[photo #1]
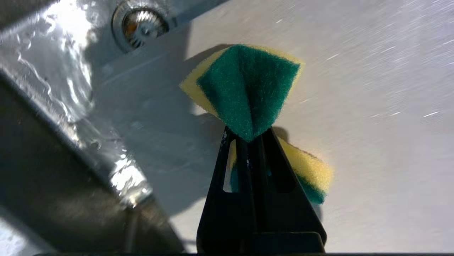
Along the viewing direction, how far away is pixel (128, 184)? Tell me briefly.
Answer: 443 millimetres from the camera.
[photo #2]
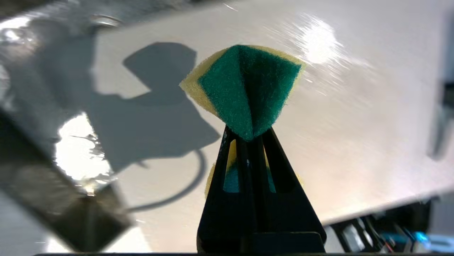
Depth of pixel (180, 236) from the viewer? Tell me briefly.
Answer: Somewhere near 385 millimetres.
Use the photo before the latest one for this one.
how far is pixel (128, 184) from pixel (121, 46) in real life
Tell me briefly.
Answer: I get 264 millimetres.
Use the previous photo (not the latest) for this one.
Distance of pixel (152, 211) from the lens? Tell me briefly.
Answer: 454 millimetres.
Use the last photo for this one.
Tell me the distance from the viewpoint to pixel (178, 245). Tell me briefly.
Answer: I'd estimate 393 millimetres.
